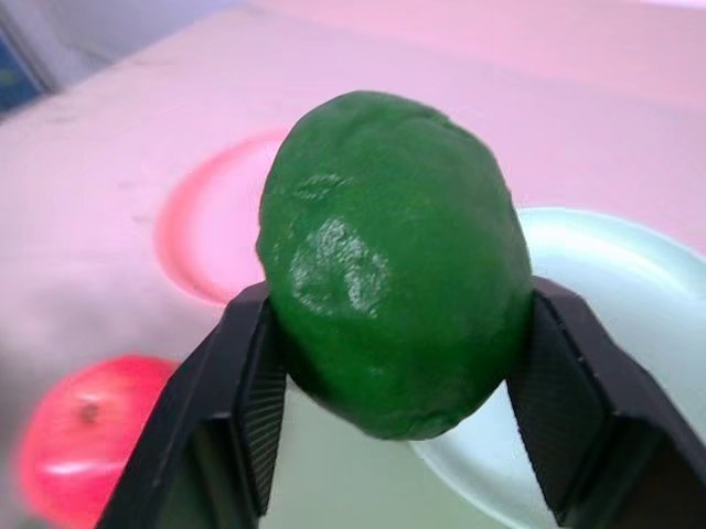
How much is the width of the green fruit at [393, 248] (centimetres)?
=> 4.8 cm
In three-dimensional space, how far apart are the apple at [84, 429] and the green fruit at [393, 248] (centimetres)?
=> 17.7 cm
What depth would a depth sensor at the camera report for the apple at [84, 429] (centimetres)?
=> 17.9 cm
